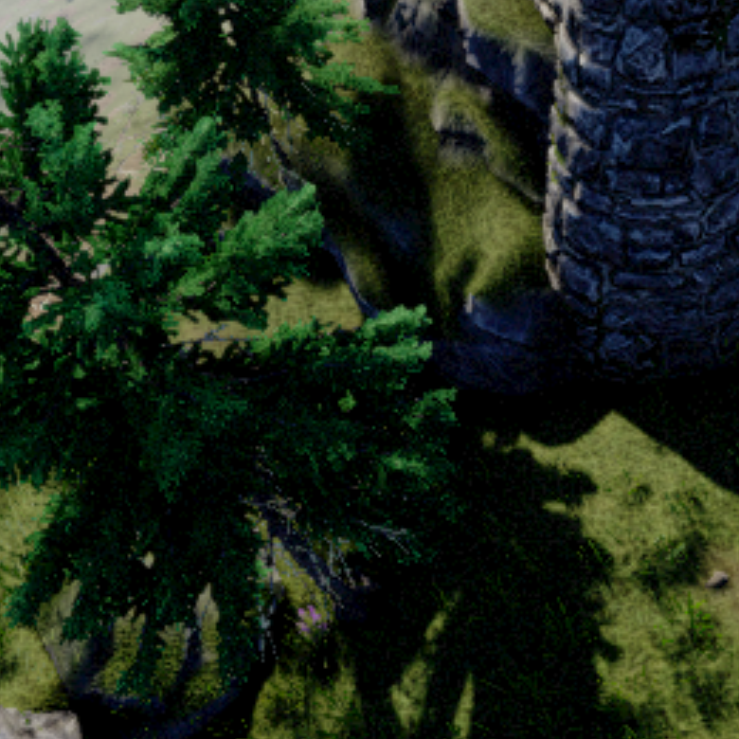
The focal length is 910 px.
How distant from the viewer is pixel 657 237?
512 inches

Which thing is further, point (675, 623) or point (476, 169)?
point (476, 169)

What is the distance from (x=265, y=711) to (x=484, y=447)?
17.1 feet

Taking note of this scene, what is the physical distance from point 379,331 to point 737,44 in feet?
19.7

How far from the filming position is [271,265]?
898 centimetres

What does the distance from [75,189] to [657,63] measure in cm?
787

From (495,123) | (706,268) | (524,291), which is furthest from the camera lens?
(495,123)

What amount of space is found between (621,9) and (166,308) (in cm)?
705

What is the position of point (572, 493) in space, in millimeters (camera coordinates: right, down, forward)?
(3040, 1717, 14169)

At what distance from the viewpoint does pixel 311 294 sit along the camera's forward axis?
20.7 m

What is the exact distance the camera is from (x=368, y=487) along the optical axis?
35.4ft

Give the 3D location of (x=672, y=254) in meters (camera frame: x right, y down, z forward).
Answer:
(4.40, -1.75, 13.15)

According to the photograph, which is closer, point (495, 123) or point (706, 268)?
point (706, 268)

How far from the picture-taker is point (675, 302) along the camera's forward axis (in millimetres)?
13654

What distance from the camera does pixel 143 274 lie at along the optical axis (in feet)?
25.0

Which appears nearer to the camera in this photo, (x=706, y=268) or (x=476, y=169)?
(x=706, y=268)

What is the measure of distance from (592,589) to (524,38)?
835 cm

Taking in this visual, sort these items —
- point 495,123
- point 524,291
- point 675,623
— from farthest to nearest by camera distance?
point 495,123 > point 524,291 > point 675,623

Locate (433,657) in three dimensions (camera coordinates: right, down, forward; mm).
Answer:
(883, 3847, 13511)

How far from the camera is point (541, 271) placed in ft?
49.9

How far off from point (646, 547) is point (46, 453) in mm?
8209

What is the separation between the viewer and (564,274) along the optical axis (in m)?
14.5

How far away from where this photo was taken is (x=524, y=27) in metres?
14.3
